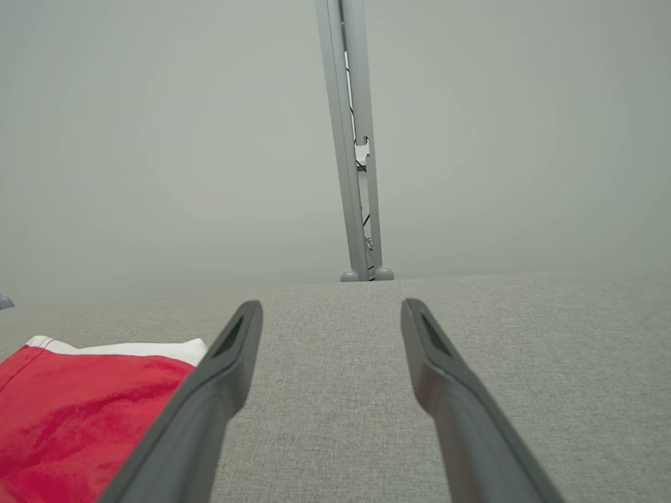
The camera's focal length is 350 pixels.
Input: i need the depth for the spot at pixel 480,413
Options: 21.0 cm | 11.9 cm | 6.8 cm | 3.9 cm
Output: 6.8 cm
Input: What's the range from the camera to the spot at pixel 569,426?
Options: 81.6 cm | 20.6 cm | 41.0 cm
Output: 20.6 cm
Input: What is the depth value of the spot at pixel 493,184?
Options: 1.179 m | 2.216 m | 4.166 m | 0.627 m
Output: 0.627 m
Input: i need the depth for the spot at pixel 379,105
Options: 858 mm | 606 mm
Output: 606 mm
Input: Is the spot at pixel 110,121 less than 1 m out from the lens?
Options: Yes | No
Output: Yes
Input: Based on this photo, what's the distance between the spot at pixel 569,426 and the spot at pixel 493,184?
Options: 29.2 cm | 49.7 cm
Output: 49.7 cm
